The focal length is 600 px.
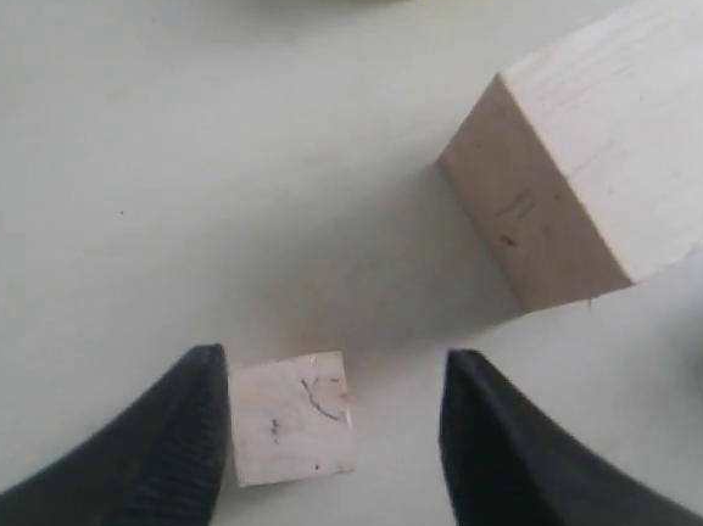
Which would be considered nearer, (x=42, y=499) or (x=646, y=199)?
(x=42, y=499)

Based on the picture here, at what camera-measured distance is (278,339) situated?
24.7 centimetres

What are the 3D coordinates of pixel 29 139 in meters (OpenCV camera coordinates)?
(-0.136, -0.052, 0.250)

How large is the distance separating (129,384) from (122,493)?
181 millimetres

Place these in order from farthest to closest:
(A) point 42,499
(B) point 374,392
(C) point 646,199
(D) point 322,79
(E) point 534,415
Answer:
(D) point 322,79 → (B) point 374,392 → (C) point 646,199 → (E) point 534,415 → (A) point 42,499

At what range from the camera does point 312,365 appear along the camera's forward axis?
209mm

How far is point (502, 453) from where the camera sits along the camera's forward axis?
88 mm

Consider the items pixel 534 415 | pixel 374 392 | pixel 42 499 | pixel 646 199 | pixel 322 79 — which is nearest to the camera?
pixel 42 499

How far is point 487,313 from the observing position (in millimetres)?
259

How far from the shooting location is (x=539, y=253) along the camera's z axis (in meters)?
0.23

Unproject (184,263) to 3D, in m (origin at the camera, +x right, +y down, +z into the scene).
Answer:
(-0.070, 0.000, 0.249)

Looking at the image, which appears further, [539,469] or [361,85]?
[361,85]

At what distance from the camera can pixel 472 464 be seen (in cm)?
10.1

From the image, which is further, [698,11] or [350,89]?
[350,89]

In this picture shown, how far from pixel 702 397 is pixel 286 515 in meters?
0.18

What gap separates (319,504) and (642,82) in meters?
0.19

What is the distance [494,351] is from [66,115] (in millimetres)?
208

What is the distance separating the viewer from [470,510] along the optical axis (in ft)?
0.34

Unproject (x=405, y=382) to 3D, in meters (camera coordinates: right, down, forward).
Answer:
(0.022, 0.049, 0.250)

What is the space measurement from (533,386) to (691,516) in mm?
192

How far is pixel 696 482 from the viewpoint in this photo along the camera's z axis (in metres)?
0.26

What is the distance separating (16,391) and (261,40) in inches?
7.04

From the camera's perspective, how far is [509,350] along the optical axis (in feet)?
0.84
